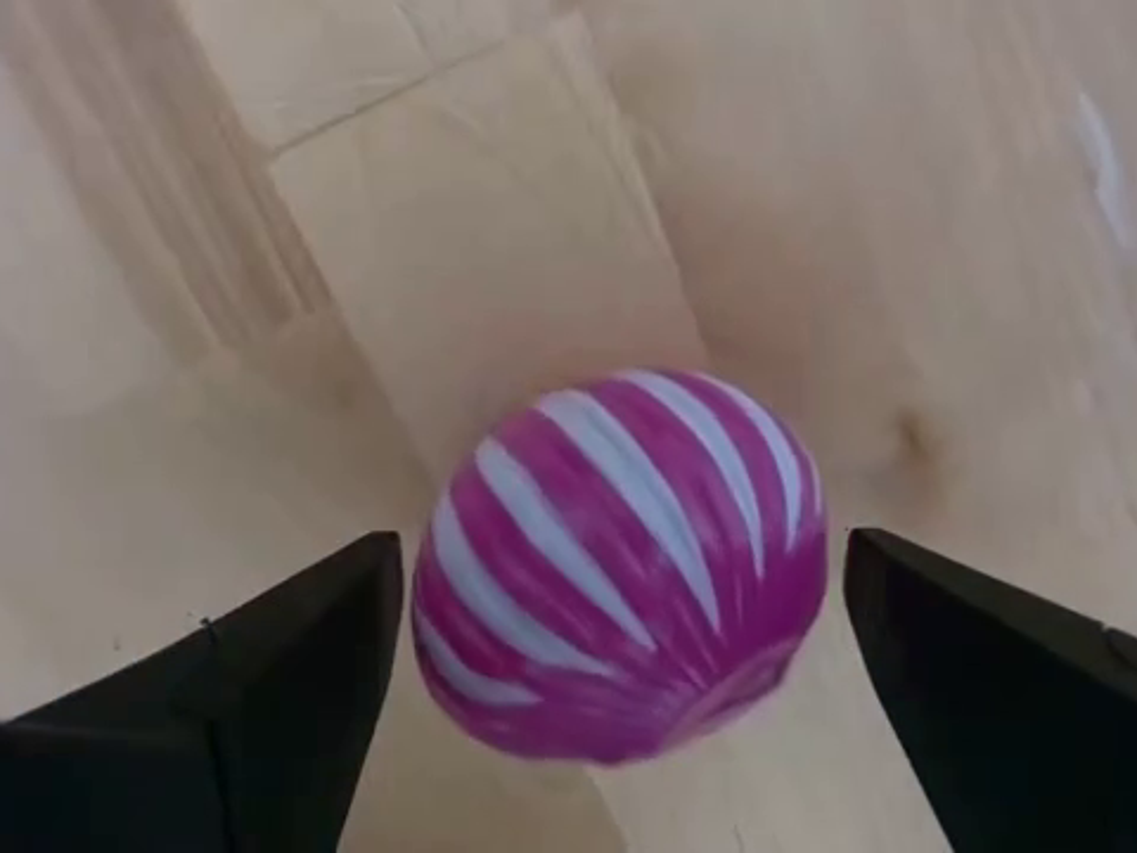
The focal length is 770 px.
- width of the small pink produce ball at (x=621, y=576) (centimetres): 5.0
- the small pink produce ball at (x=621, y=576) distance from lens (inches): 3.3
